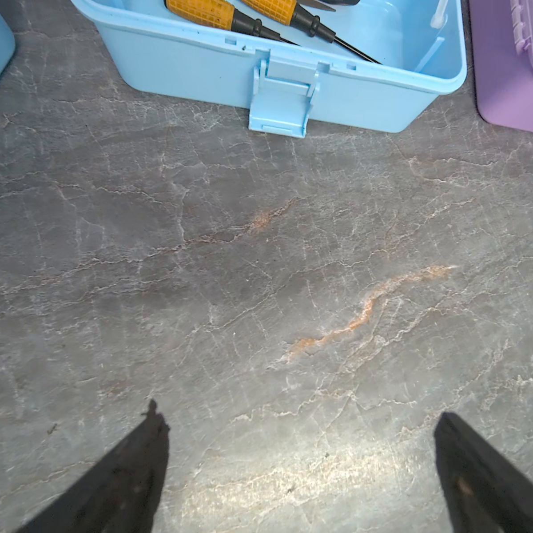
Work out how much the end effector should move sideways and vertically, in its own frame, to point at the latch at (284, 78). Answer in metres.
left by 0.007, then up by 0.102

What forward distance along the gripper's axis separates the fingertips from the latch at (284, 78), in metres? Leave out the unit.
0.186

